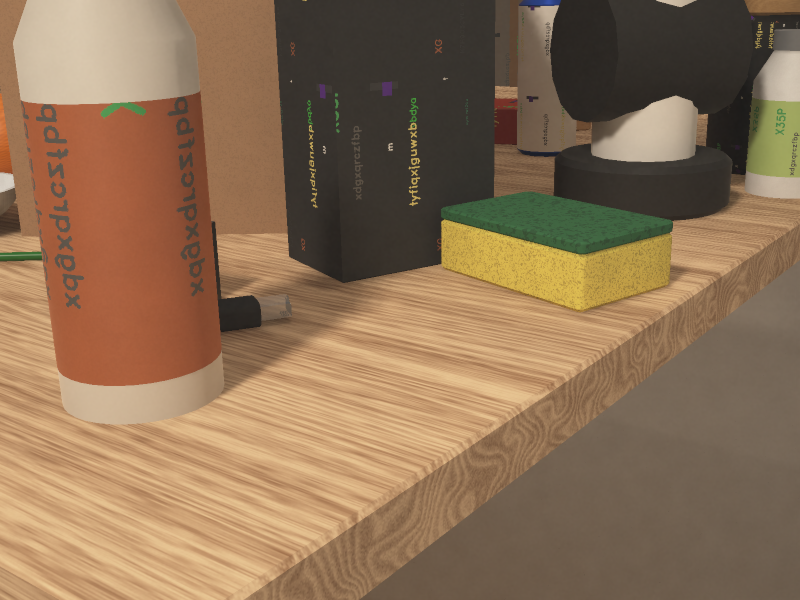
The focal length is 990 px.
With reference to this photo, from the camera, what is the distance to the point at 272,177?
24.31 inches

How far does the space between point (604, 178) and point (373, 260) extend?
7.53 inches

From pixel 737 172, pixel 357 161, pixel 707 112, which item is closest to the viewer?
pixel 357 161

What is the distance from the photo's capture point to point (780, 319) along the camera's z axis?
8.564 ft

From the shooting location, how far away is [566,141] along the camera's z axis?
0.877 m

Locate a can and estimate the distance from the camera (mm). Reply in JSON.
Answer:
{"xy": [537, 86], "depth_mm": 861}

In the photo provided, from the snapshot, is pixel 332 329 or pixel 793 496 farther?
pixel 793 496

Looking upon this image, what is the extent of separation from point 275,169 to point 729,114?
1.222 ft

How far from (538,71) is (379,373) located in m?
0.528

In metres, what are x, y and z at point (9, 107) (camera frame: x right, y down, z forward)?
(-0.242, -0.119, 0.611)

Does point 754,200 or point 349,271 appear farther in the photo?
point 754,200

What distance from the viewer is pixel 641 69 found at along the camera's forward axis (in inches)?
24.08

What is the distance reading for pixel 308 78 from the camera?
51.0cm

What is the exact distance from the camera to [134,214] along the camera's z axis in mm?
335

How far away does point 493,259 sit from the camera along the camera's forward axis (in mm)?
504

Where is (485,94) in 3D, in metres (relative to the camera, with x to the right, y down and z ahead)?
(0.047, -0.112, 0.538)

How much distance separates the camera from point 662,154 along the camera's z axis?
0.645 m

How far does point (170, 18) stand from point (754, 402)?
6.506 ft
